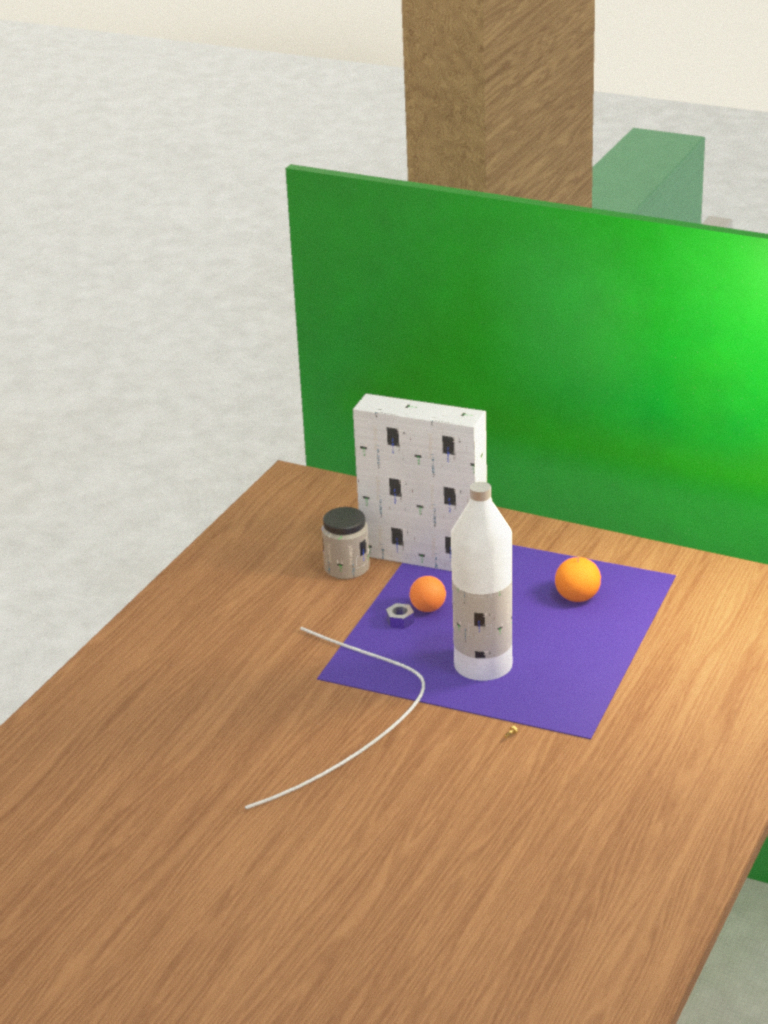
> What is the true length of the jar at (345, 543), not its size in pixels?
0.12 metres
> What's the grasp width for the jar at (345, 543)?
0.07 metres
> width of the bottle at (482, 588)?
0.09 metres
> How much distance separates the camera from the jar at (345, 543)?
3.15 metres
